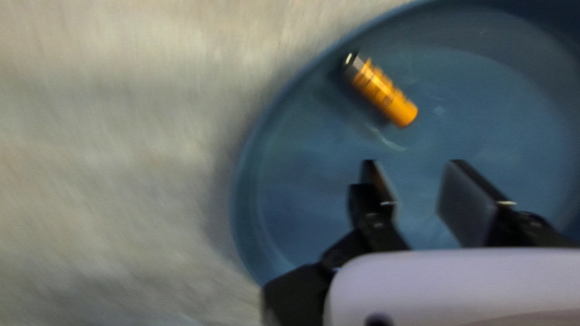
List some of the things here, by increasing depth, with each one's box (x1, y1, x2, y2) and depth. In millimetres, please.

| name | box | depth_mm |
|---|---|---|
| orange cylindrical object | [351, 59, 418, 128] | 157 |
| blue round bowl | [232, 0, 580, 284] | 172 |

